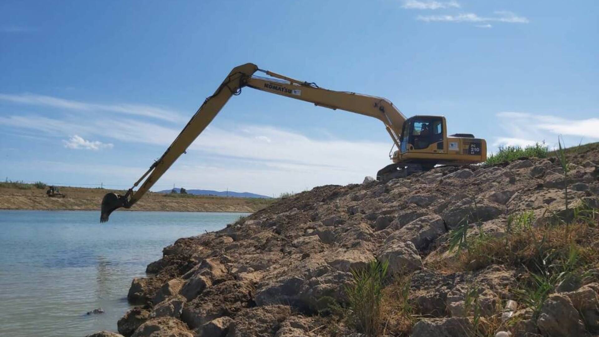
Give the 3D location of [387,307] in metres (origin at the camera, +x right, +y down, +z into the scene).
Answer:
(1.02, 1.60, 5.89)

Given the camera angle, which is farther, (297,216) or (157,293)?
(297,216)

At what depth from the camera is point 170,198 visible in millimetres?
59000

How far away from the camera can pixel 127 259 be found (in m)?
17.3

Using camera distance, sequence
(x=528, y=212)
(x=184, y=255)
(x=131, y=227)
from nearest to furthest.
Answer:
(x=528, y=212) → (x=184, y=255) → (x=131, y=227)

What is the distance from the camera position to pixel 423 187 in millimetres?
12680

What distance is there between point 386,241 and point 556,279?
357cm

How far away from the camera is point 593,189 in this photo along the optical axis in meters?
8.16

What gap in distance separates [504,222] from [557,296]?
10.1ft

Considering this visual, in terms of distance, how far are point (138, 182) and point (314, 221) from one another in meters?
6.61

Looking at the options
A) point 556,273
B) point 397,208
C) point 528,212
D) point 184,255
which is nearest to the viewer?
point 556,273

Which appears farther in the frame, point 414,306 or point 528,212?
point 528,212

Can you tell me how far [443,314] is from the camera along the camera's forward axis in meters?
5.79

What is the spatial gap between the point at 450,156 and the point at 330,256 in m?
10.4

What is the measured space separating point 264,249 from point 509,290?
20.8 ft

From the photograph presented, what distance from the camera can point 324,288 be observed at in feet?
22.1

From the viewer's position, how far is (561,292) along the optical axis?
16.8 feet

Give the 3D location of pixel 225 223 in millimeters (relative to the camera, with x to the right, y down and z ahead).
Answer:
(-5587, 4146, 38688)

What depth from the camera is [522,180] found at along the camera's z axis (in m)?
10.5

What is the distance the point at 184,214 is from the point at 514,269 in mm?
48375

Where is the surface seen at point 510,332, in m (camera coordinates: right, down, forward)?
(2.00, 1.55, 4.84)

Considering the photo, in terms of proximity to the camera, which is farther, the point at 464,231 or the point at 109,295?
the point at 109,295

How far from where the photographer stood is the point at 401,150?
17688 mm
